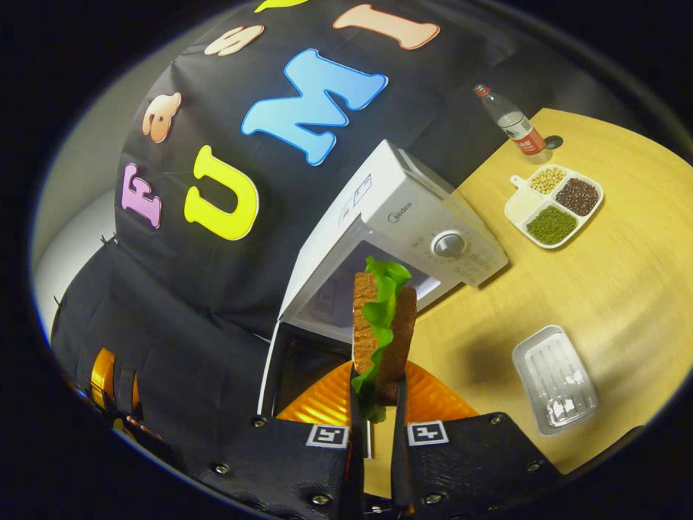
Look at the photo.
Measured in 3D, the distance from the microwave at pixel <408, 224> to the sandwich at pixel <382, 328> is 18 cm.
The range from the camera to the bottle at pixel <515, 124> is 27 cm.
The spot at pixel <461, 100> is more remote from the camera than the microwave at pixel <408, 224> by 14 cm.
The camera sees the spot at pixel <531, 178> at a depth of 31 cm.
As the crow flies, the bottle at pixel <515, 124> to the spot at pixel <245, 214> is 74 cm.
